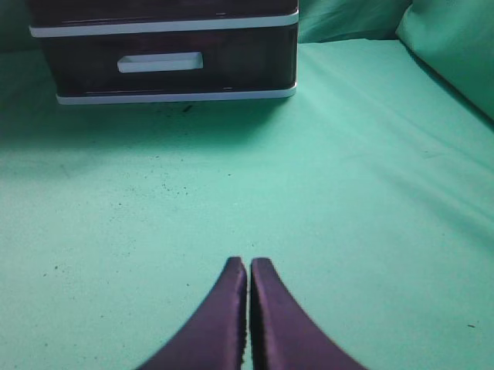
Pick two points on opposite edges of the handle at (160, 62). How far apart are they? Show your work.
Real size ≈ 9.9 cm
Endpoints: (117, 65), (202, 60)
Apparent size = √((202 - 117)² + (65 - 60)²) = 85 px
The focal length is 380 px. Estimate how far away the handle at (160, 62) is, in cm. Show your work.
Distance = focal length · real size / apparent size = 380 · 9.9 / 85 = 44.3 cm
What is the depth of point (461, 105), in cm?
43.8
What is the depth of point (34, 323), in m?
0.252
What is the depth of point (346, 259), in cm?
27.4
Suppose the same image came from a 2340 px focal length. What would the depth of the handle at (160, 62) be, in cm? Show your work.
Distance = focal length · real size / apparent size = 2340 · 9.9 / 85 = 272.5 cm
